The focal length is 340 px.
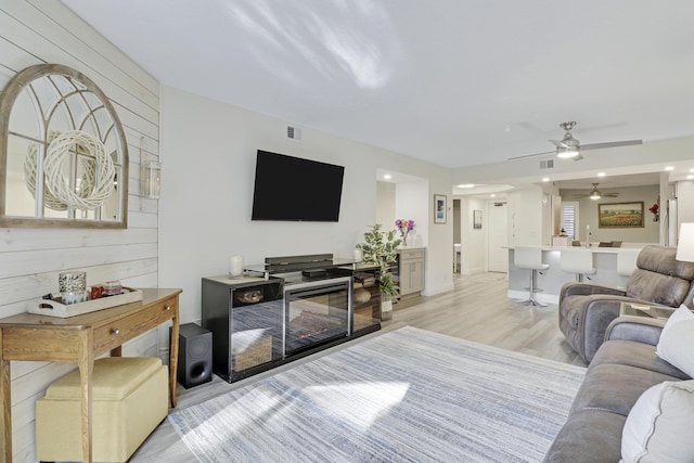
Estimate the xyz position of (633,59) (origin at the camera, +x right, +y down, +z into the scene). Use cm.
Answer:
(211, -127, 251)

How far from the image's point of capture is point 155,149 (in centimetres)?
285

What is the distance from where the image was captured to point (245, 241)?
357cm

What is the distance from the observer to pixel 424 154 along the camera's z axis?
223 inches

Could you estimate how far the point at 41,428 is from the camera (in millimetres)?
1714

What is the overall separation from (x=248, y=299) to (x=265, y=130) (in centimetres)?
187

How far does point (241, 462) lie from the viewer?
1.81m

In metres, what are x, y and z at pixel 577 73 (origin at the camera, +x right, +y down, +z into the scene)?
(1.84, -1.26, 2.72)

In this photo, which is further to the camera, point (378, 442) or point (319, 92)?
point (319, 92)

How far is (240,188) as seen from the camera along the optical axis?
11.5 ft

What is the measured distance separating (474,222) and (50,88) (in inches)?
371

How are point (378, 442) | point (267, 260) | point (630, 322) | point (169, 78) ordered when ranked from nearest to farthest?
point (378, 442)
point (630, 322)
point (169, 78)
point (267, 260)

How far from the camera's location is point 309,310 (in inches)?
137

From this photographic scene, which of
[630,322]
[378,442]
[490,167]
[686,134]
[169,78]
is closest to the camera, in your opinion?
[378,442]

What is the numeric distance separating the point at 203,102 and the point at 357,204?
238 cm

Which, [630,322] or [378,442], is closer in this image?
[378,442]

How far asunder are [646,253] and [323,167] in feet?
11.8

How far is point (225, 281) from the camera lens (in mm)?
2928

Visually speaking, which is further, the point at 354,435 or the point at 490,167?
the point at 490,167

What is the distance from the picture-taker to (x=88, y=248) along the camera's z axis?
2152mm

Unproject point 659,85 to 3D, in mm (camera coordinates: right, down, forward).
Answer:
(2712, -1269, 2957)

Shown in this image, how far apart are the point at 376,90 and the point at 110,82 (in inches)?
80.5

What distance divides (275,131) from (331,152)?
88 centimetres
